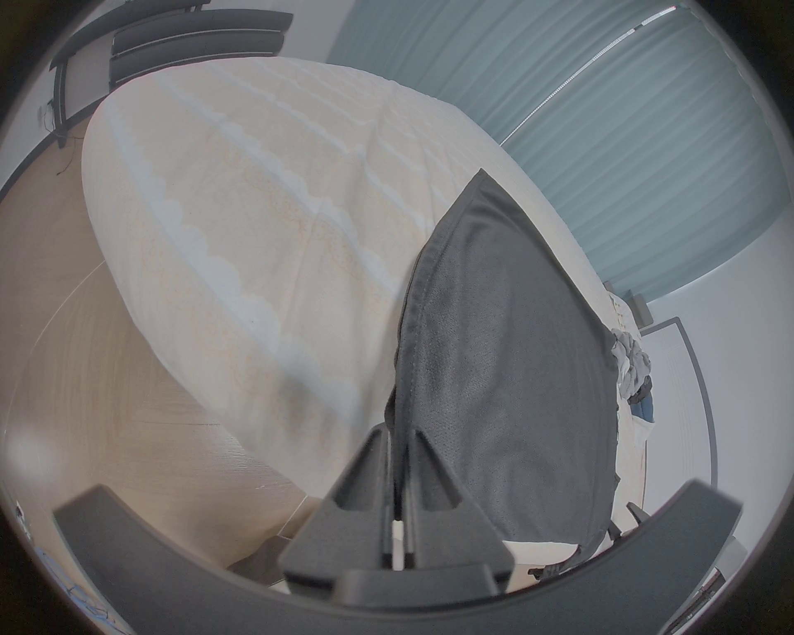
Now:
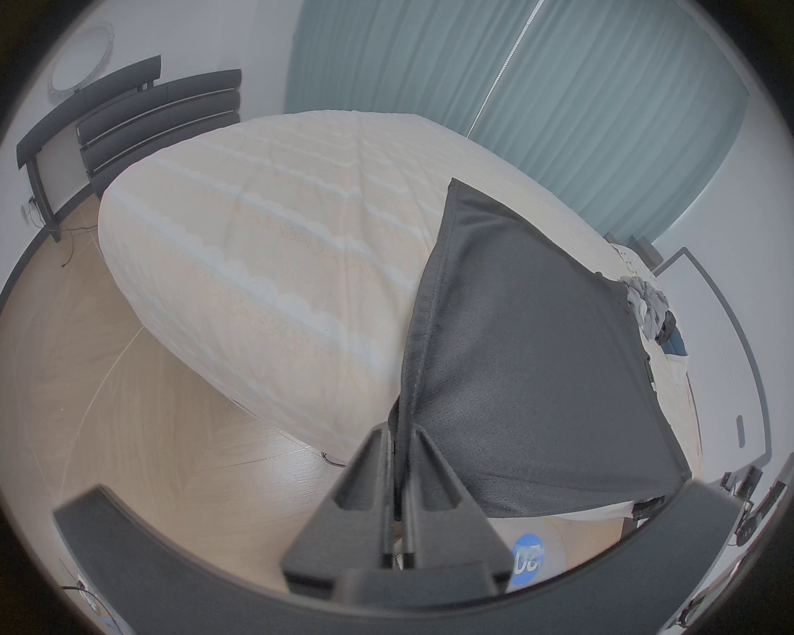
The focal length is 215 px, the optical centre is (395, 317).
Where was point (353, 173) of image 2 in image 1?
[365, 133]
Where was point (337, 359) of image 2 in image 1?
[257, 367]
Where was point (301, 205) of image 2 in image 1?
[285, 149]
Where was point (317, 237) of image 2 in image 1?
[287, 191]
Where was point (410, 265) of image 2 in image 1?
[398, 257]
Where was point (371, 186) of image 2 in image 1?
[382, 152]
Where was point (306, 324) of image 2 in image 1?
[228, 306]
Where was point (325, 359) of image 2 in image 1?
[241, 362]
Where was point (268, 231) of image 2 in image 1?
[229, 170]
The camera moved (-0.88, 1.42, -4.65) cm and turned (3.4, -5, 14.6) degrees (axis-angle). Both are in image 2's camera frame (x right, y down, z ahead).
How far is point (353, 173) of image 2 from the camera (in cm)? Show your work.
In image 1: (365, 133)
Lens distortion: too large to triangulate
Depth ≈ 25.8 cm
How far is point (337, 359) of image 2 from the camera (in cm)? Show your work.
In image 1: (257, 367)
Lens distortion: too large to triangulate
Depth ≈ 13.4 cm
